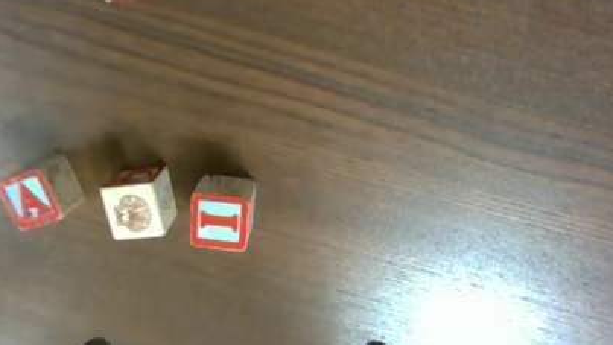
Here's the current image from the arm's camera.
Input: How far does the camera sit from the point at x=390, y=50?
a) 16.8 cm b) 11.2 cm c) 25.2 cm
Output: c
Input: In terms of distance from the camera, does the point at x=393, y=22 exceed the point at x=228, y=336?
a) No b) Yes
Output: a
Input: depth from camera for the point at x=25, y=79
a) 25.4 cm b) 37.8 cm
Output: a
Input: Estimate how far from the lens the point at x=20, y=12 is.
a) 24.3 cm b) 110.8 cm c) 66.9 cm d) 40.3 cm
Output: a
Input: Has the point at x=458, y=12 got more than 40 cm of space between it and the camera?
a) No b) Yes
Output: a
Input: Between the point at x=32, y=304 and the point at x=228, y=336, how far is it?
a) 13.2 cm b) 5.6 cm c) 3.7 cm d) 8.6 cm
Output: a
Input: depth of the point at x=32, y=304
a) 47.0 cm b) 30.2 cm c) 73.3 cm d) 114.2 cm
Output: b
